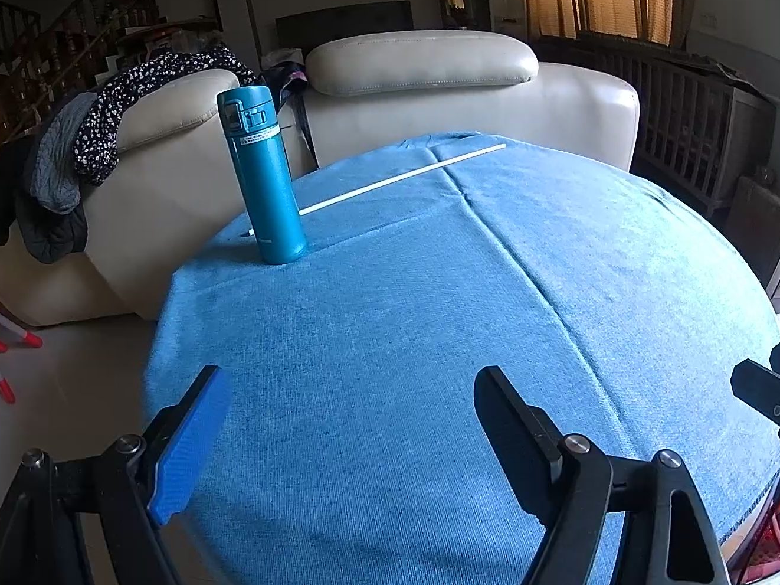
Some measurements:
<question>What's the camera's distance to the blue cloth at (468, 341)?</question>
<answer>around 31.9 cm</answer>
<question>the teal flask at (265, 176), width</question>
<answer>around 6.0 cm</answer>
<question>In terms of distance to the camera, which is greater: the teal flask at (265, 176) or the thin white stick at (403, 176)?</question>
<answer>the thin white stick</answer>
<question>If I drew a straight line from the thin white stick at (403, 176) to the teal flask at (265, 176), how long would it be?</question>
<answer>around 30.8 cm</answer>
